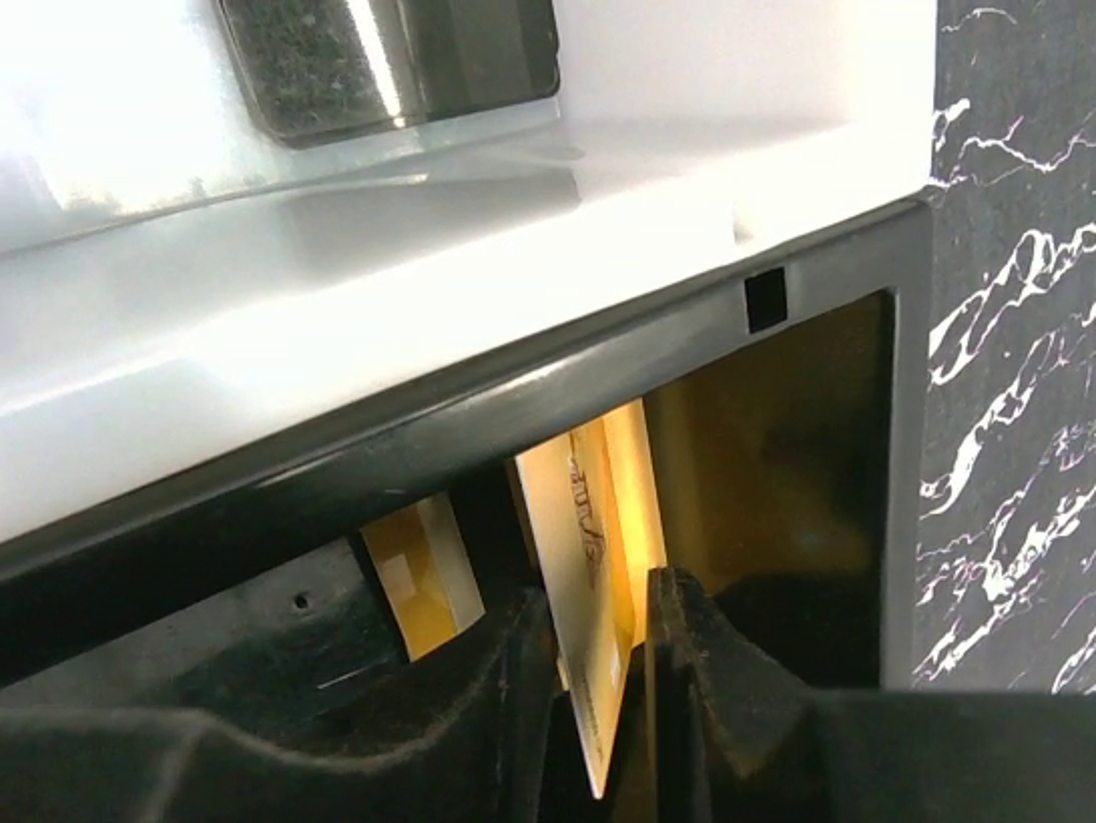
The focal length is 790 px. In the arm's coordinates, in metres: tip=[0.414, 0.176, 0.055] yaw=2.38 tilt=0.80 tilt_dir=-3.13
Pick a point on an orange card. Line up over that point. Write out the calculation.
Orange card: at (583, 542)
Where the gripper would land: (599, 577)
Error right in the picture ≈ -0.003 m
Error up in the picture ≈ 0.008 m
Picture right, in the arm's axes = (cos(yaw), sin(yaw)) = (cos(2.38), sin(2.38)) = (-0.724, 0.690)
Picture up, in the arm's axes = (-sin(yaw), cos(yaw)) = (-0.690, -0.724)
Move = error right × picture right + error up × picture up = -0.003 × (-0.724, 0.690) + 0.008 × (-0.690, -0.724) = (-0.003, -0.008) m
New position = tip + move = (0.414, 0.176) + (-0.003, -0.008) = (0.411, 0.168) m
Distance to move = √((-0.003)² + (-0.008)²) = 0.009 m
Lined up before the move (within 0.02 m)? 0.009 < 0.02, so yes
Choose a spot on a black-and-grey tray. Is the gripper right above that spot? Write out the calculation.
Black-and-grey tray: at (502, 382)
Where the gripper would land: (599, 577)
Error right in the picture ≈ -0.041 m
Error up in the picture ≈ 0.050 m
Picture right, in the arm's axes = (cos(yaw), sin(yaw)) = (cos(2.38), sin(2.38)) = (-0.724, 0.690)
Picture up, in the arm's axes = (-sin(yaw), cos(yaw)) = (-0.690, -0.724)
Move = error right × picture right + error up × picture up = -0.041 × (-0.724, 0.690) + 0.050 × (-0.690, -0.724) = (-0.005, -0.064) m
New position = tip + move = (0.414, 0.176) + (-0.005, -0.064) = (0.409, 0.112) m
Distance to move = √((-0.005)² + (-0.064)²) = 0.064 m
Lined up (within 0.02 m)? 0.064 ≥ 0.02, so no
